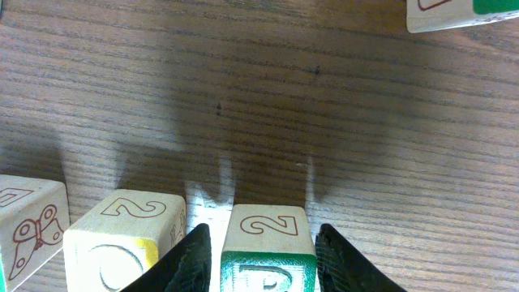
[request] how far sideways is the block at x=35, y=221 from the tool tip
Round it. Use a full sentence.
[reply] For the fingers to line up with the block at x=35, y=221, the hand should shift 8cm to the left.
